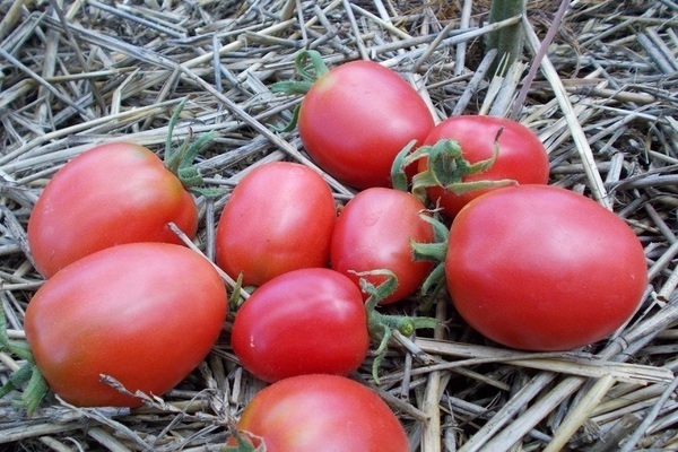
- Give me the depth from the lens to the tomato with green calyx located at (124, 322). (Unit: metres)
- Approx. 0.380 metres.
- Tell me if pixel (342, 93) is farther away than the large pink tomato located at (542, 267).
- Yes.
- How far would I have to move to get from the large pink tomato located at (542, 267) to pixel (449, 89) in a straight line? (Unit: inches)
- Approx. 7.1 inches.
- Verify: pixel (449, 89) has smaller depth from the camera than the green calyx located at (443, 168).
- No.
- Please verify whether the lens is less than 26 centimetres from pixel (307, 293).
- No.
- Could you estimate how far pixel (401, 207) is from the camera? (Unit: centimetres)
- Approx. 42.4 centimetres.
